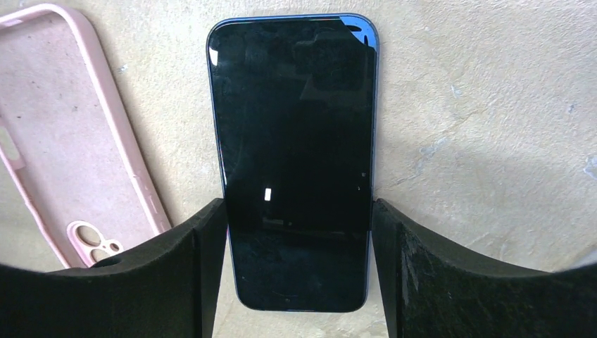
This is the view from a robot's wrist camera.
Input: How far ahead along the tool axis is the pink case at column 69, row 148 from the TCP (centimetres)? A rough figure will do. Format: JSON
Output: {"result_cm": 4}
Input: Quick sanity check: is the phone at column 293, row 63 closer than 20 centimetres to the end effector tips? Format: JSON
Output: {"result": true}
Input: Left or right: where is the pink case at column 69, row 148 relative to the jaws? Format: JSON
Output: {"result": "left"}
